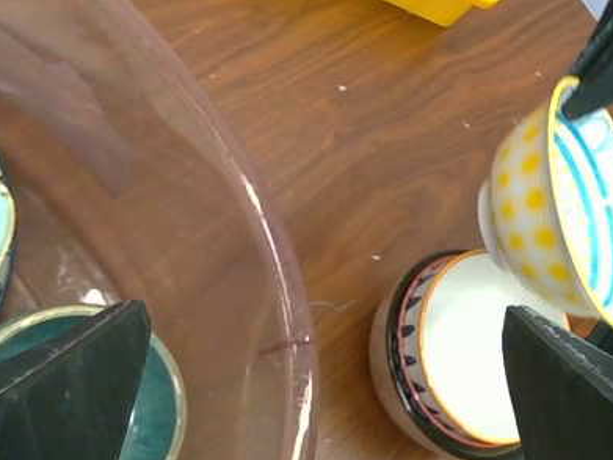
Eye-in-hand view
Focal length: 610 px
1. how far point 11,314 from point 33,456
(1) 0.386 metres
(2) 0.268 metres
2
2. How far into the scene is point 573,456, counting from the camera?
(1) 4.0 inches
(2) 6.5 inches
1
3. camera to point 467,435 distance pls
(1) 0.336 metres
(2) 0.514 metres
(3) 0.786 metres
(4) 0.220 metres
1
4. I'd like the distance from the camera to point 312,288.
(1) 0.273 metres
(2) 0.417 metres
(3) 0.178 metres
2
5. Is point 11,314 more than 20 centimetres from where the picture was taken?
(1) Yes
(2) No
1
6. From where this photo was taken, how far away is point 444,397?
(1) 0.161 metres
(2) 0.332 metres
2
